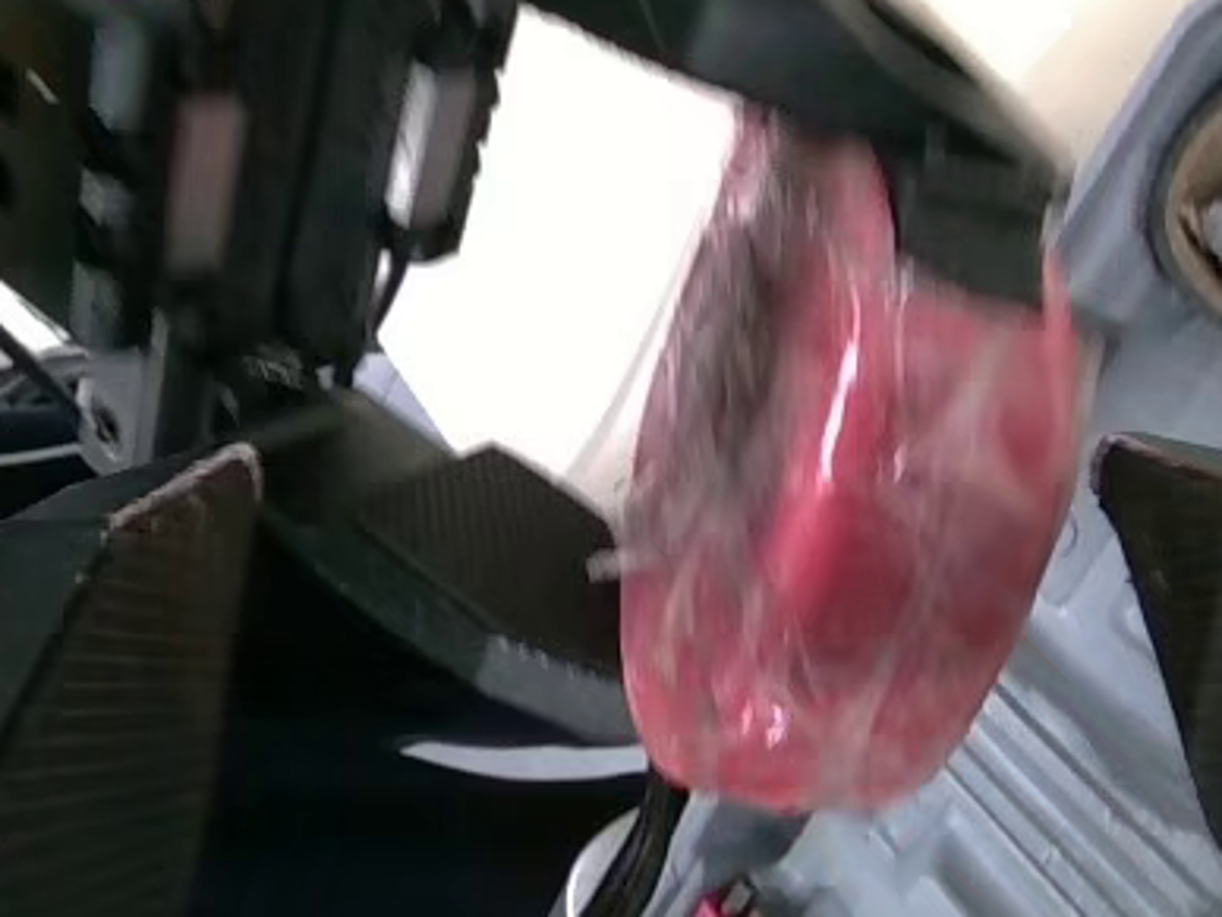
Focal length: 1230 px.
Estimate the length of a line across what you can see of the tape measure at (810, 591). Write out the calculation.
Real span ≈ 4.3 cm
Edge pixels: (741, 800), (917, 271)
Span in the image = √((917 - 741)² + (800 - 271)²) = 558 px
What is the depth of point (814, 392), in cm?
8.7
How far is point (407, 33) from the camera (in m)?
0.138
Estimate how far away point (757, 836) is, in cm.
24.9
